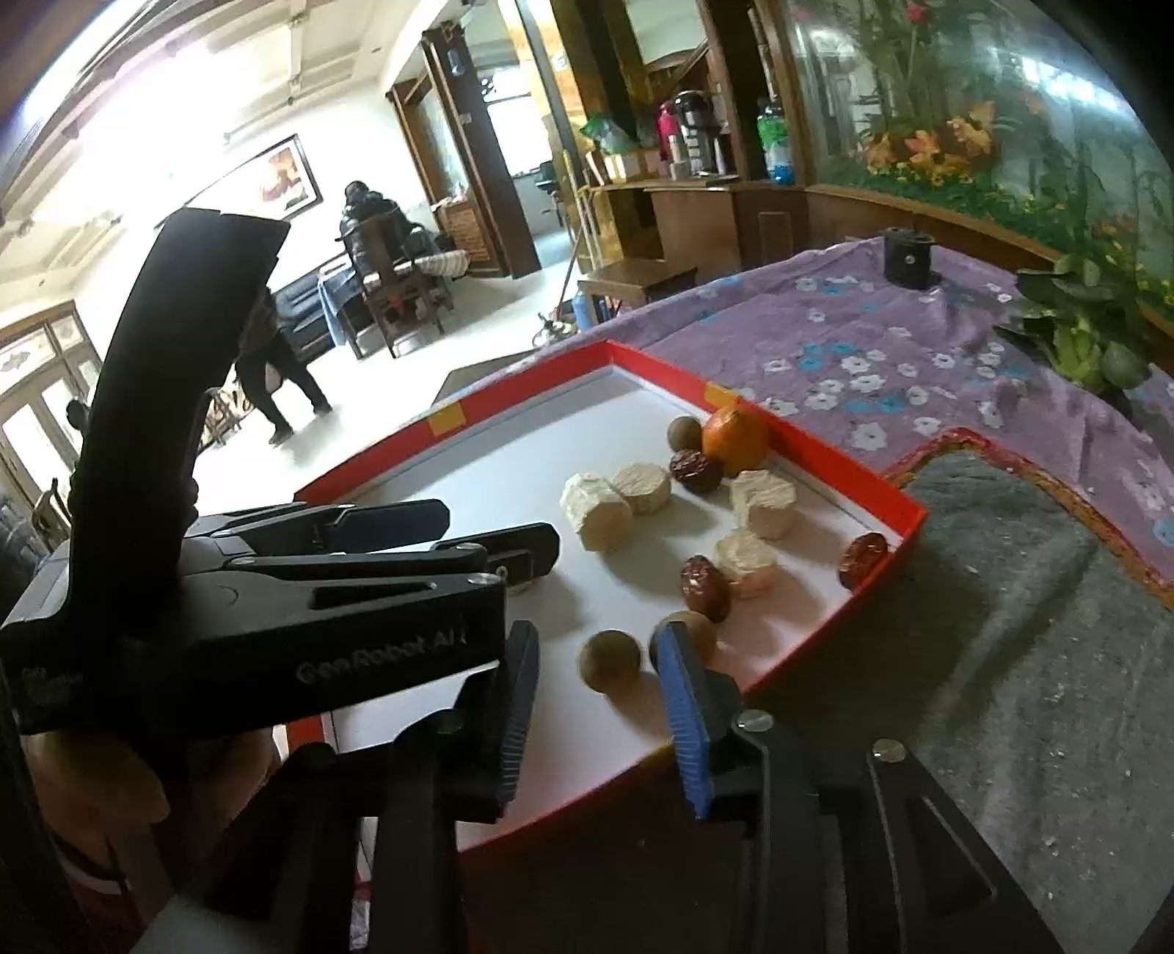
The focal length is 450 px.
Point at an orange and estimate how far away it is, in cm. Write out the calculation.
Location: (735, 435)
Endpoints: (711, 416), (761, 461)
Apparent span = sqrt((761 - 711)^2 + (461 - 416)^2) = 67 px
Real span ≈ 3.2 cm
Distance from the camera = focal length * real span / apparent span = 450 * 3.2 / 67 = 21.5 cm
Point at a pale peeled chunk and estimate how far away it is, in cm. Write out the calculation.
Location: (596, 511)
Endpoints: (576, 473), (617, 546)
Apparent span = sqrt((617 - 576)^2 + (546 - 473)^2) = 84 px
Real span ≈ 3.7 cm
Distance from the camera = focal length * real span / apparent span = 450 * 3.7 / 84 = 19.8 cm
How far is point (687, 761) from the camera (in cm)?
7.6
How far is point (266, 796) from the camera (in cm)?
5.1
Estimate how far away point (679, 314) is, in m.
0.376
